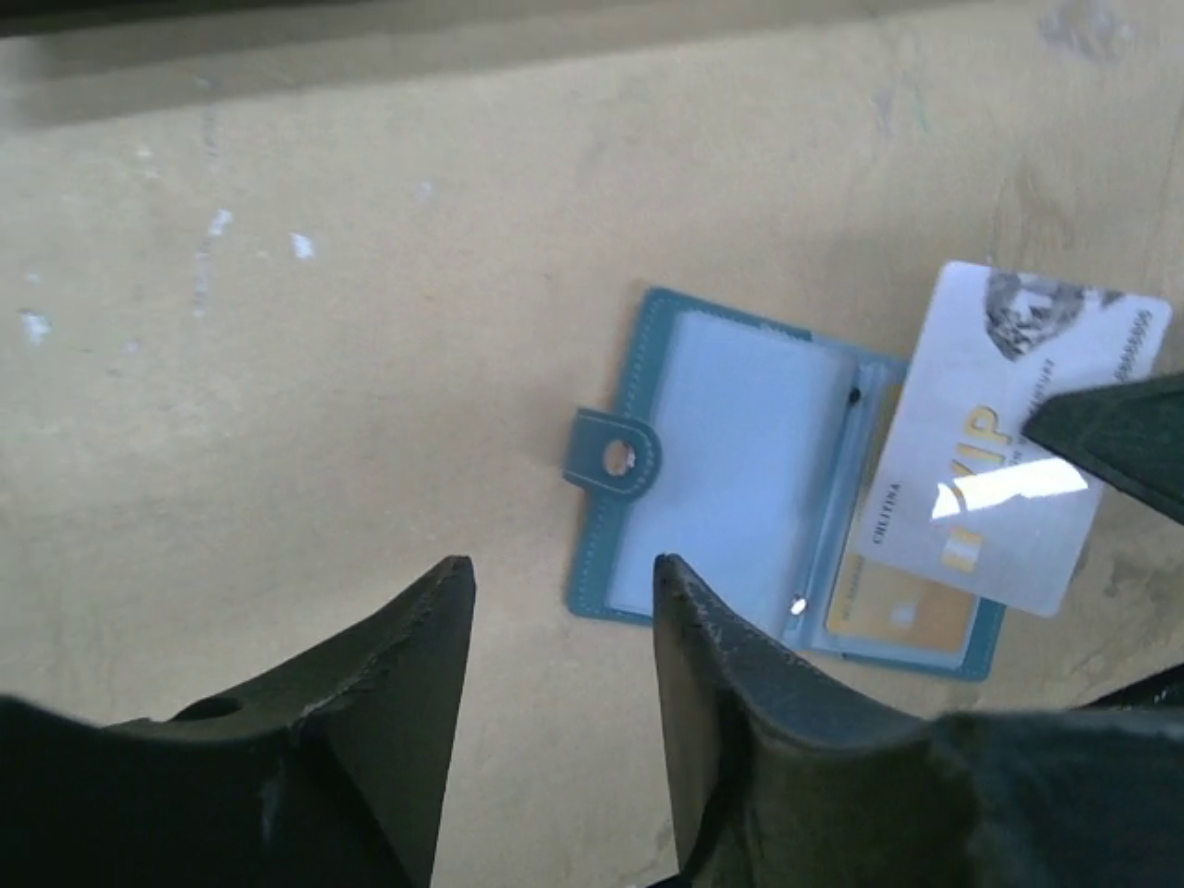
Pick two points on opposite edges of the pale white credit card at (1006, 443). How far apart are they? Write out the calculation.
True size ≈ 8.4 cm
Edges: (959, 587), (1061, 282)
Apparent size = √((1061 - 959)² + (587 - 282)²) = 322 px
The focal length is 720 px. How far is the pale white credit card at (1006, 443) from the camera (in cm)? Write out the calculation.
Depth = focal length × true size / apparent size = 720 × 8.4 / 322 = 18.8 cm
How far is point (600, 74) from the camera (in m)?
0.214
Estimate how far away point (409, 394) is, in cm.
21.1
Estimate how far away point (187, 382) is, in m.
0.198
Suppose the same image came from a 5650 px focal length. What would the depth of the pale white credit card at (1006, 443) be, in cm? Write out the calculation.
Depth = focal length × true size / apparent size = 5650 × 8.4 / 322 = 147.4 cm
